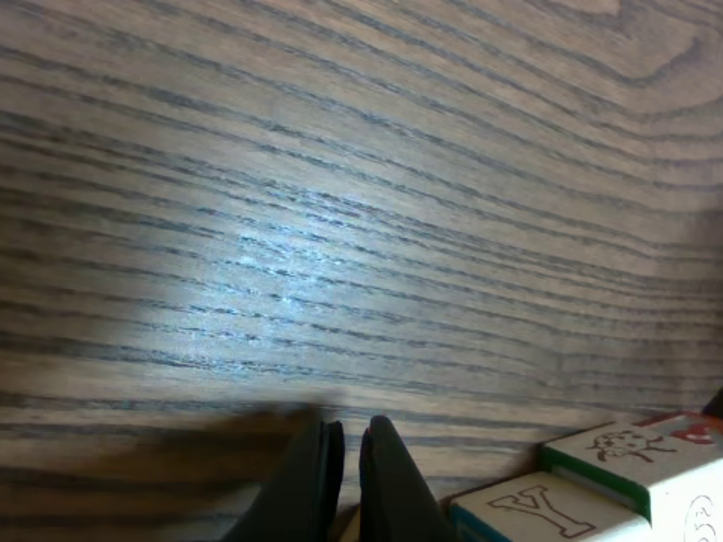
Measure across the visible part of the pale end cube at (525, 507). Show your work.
Real size ~ 3.7 cm
Opposite edges: (451, 507), (622, 507)
Size in pixels = 622 - 451 = 171 px
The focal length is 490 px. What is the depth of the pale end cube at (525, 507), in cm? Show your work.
Distance from the camera = focal length * real size / size in pixels = 490 * 3.7 / 171 = 10.6 cm
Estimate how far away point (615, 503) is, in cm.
10.8
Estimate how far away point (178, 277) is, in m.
0.094
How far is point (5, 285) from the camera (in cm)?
8.3
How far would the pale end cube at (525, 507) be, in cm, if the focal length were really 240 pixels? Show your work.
Distance from the camera = focal length * real size / size in pixels = 240 * 3.7 / 171 = 5.2 cm
